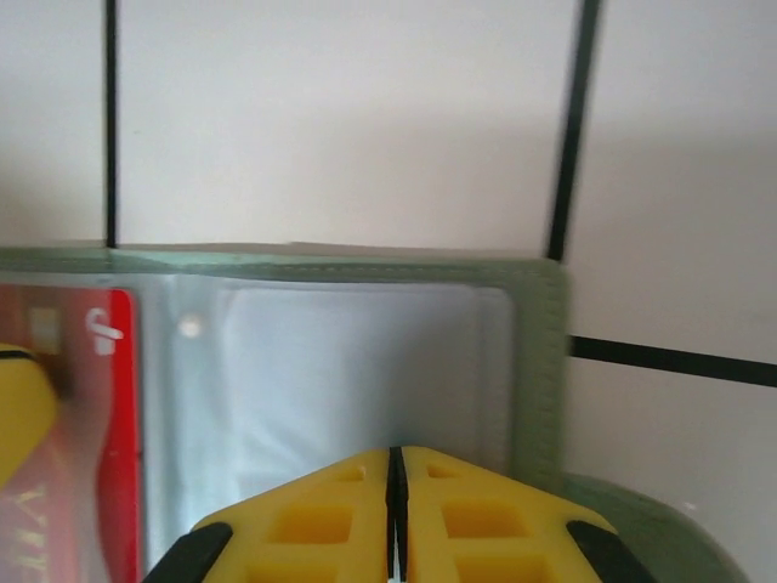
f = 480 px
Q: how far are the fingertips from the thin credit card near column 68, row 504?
0.088m
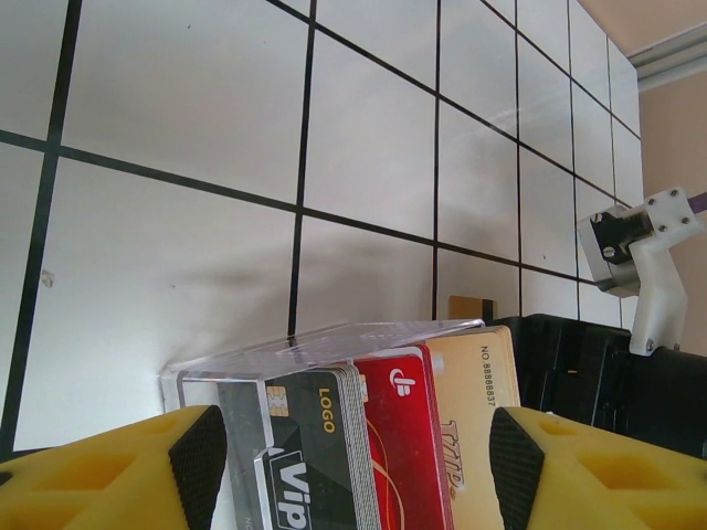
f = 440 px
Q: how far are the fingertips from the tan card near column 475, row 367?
0.096m
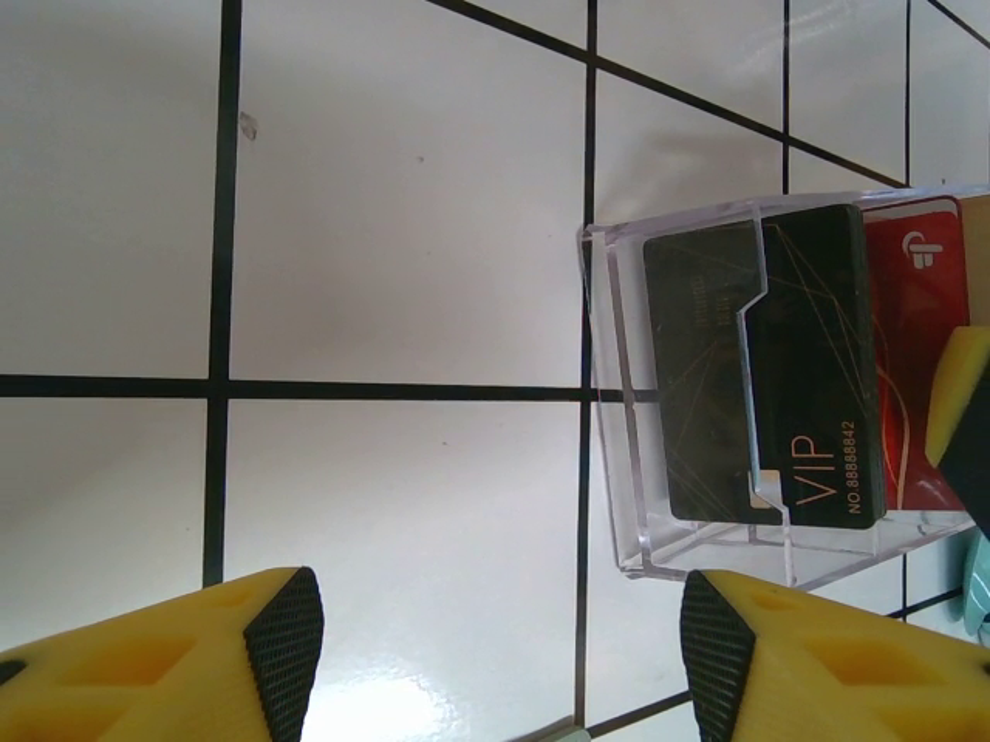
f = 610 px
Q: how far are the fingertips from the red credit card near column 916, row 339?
0.124m
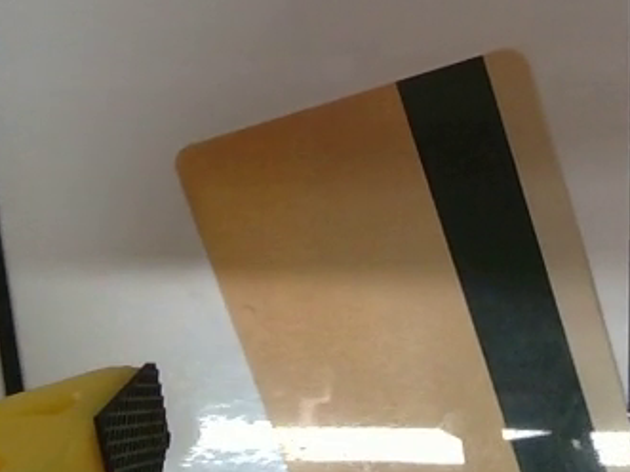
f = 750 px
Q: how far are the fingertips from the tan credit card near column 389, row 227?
0.027m
